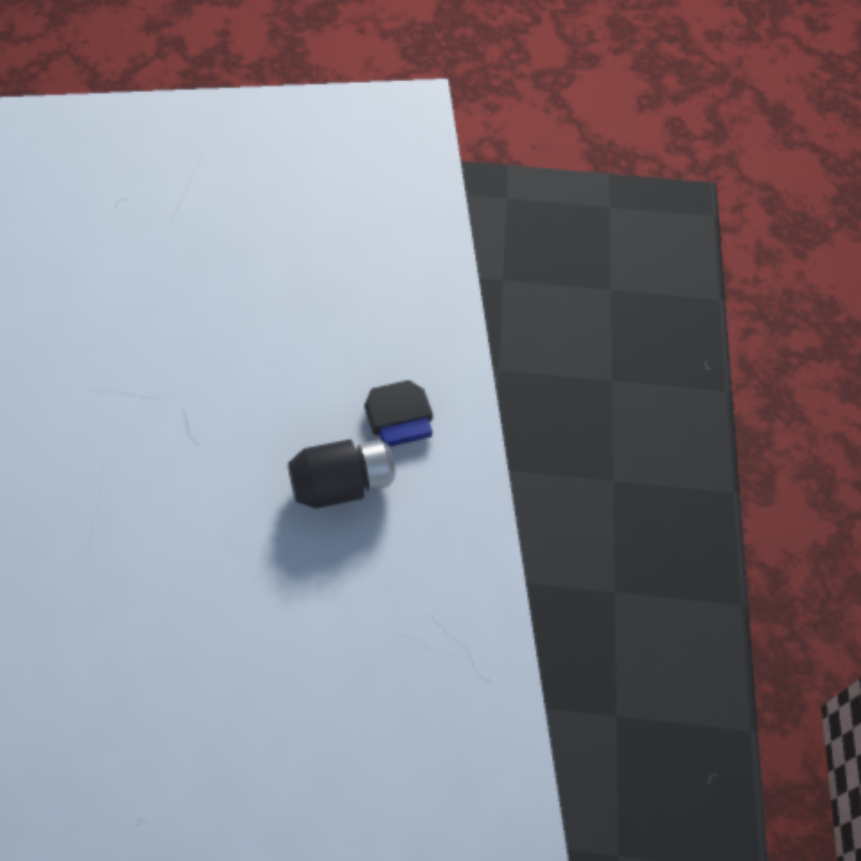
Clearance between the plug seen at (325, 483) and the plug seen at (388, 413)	5 mm
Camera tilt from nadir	30 deg
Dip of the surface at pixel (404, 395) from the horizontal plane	4 deg
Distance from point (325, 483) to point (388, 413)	48 mm
